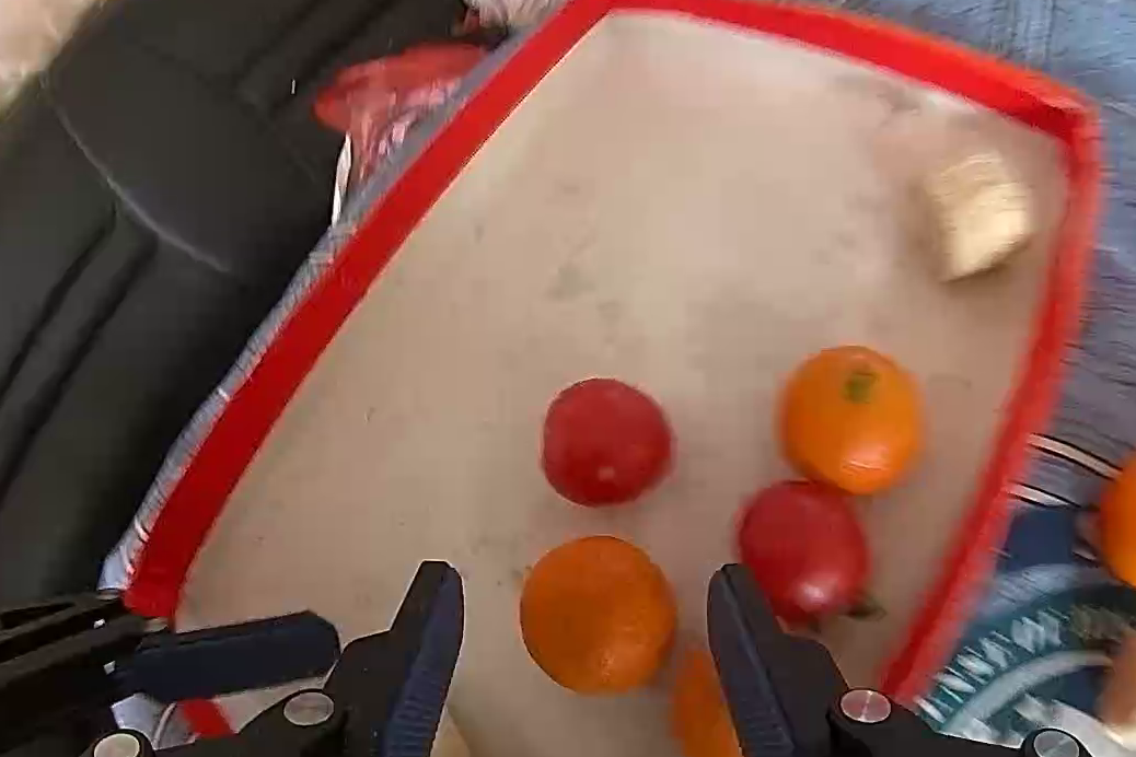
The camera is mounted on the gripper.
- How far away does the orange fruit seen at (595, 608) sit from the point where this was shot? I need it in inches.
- 5.5 inches.
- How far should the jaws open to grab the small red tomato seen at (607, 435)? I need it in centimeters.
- 3.2 centimeters.
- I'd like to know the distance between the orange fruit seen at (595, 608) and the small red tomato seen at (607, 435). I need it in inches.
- 1.6 inches.
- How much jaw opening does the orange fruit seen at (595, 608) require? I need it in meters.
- 0.034 meters.
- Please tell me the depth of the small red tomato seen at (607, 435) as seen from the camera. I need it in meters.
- 0.159 meters.
